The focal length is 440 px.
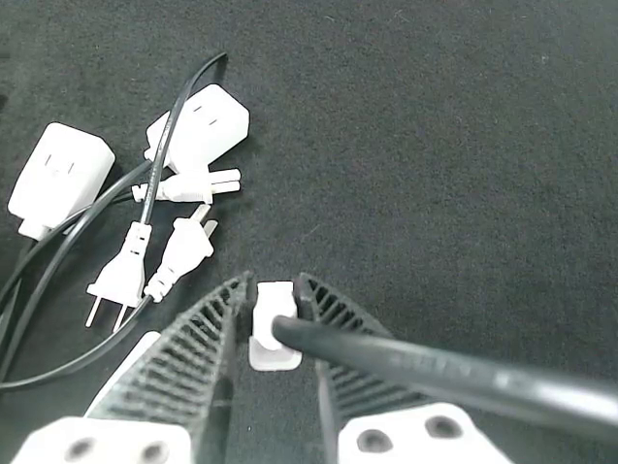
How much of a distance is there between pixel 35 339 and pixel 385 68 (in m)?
0.239

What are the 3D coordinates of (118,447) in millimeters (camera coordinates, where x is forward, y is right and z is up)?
(76, -33, -37)

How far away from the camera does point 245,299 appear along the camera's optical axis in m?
0.120

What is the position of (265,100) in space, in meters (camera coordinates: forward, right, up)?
(0.256, -0.025, 0.077)

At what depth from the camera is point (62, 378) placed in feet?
0.638

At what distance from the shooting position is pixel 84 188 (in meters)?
0.206

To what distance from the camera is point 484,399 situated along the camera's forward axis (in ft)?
0.223

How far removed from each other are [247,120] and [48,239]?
11.3cm

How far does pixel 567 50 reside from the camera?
29.4cm

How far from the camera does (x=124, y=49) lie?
0.258 m

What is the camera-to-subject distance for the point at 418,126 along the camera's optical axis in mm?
261

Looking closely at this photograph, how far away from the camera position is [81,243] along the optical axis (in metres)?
0.215

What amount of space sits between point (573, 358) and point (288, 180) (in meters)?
0.170

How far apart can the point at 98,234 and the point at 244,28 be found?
6.03 inches

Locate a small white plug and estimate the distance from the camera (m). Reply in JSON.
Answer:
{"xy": [270, 348], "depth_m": 0.120}

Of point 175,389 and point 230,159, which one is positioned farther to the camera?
point 230,159

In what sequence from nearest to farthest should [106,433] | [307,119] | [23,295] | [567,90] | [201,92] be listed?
[106,433] → [23,295] → [201,92] → [307,119] → [567,90]

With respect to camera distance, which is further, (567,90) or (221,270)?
(567,90)
